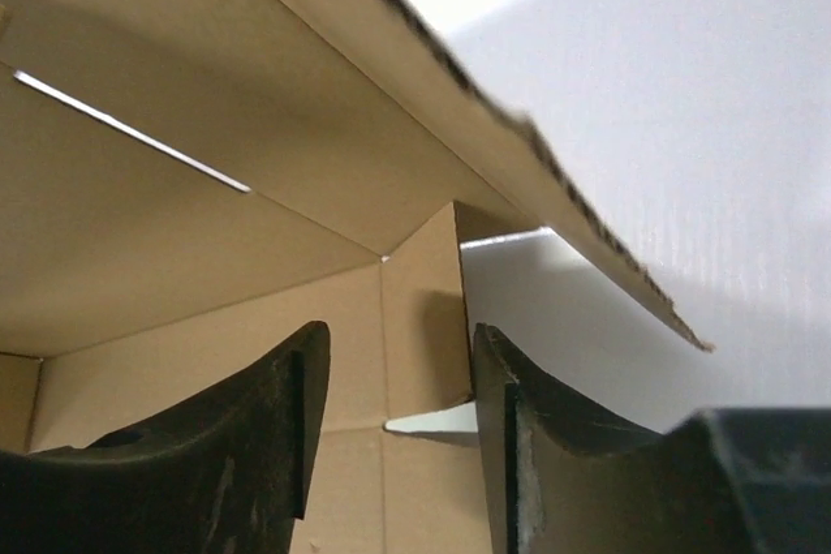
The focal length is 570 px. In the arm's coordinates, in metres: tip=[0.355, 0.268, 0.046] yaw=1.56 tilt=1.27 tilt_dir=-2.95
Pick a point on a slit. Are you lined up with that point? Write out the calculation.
Slit: pixel (22, 77)
Going straight down, the gripper lands at: (449, 357)
Offset right in the picture ≈ -0.023 m
Offset up in the picture ≈ 0.036 m
Picture right, in the arm's axes = (cos(yaw), sin(yaw)) = (cos(1.56), sin(1.56)) = (0.011, 1.000)
Picture up, in the arm's axes = (-sin(yaw), cos(yaw)) = (-1.000, 0.011)
Move = offset right × picture right + offset up × picture up = -0.023 × (0.011, 1.000) + 0.036 × (-1.000, 0.011) = (-0.036, -0.023) m
Goal = tip + move = (0.355, 0.268) + (-0.036, -0.023) = (0.319, 0.245) m
Distance to move = √((-0.036)² + (-0.023)²) = 0.043 m
Lined up (within 0.02 m)? 0.043 ≥ 0.02, so no
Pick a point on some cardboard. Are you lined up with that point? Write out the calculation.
Cardboard: pixel (91, 279)
Going straight down, the gripper lands at: (449, 357)
Offset right in the picture ≈ -0.119 m
Offset up in the picture ≈ 0.033 m
Picture right, in the arm's axes = (cos(yaw), sin(yaw)) = (cos(1.56), sin(1.56)) = (0.011, 1.000)
Picture up, in the arm's axes = (-sin(yaw), cos(yaw)) = (-1.000, 0.011)
Move = offset right × picture right + offset up × picture up = -0.119 × (0.011, 1.000) + 0.033 × (-1.000, 0.011) = (-0.034, -0.119) m
Goal = tip + move = (0.355, 0.268) + (-0.034, -0.119) = (0.321, 0.149) m
Distance to move = √((-0.034)² + (-0.119)²) = 0.124 m
Lined up (within 0.02 m)? 0.124 ≥ 0.02, so no
